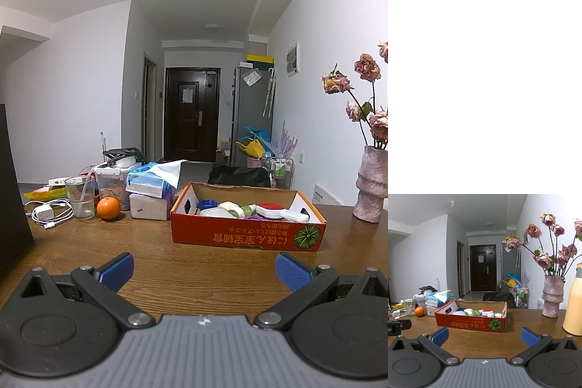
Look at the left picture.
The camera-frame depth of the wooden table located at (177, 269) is 38.1 centimetres.
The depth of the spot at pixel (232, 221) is 42.4 centimetres.
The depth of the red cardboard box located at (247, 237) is 43.3 centimetres.
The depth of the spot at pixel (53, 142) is 269.2 centimetres.
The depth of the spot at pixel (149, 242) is 46.1 centimetres.
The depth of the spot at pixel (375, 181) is 50.4 centimetres.
